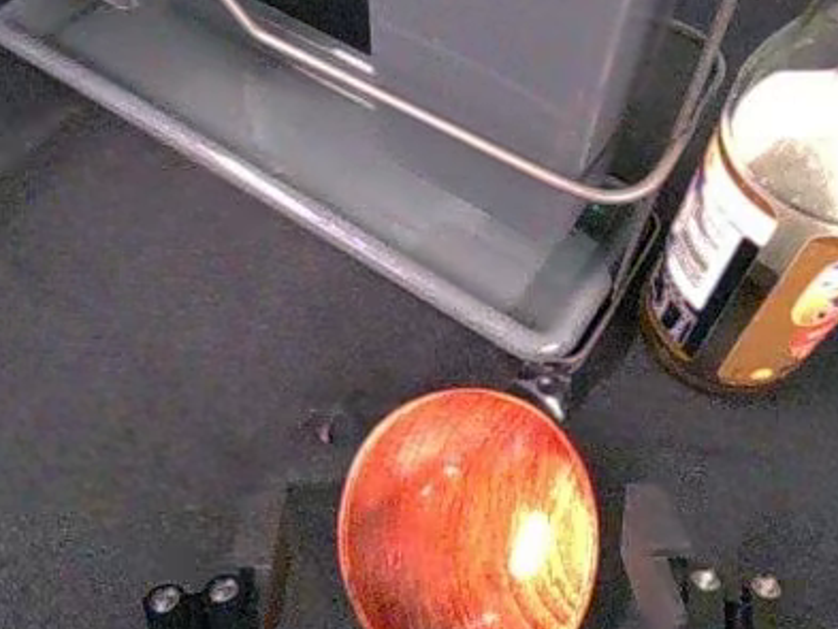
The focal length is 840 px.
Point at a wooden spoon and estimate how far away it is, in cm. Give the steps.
Pixel: (465, 523)
Edge pixels: (336, 558), (598, 517)
Size in pixels = √((598 − 336)² + (558 − 517)²) = 265 px
Real size ≈ 6.0 cm
Distance from the camera = focal length × real size ÷ size in pixels = 840 × 6.0 ÷ 265 = 19.0 cm
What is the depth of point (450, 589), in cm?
19.3
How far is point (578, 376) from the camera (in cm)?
23.9
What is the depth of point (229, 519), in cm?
21.9
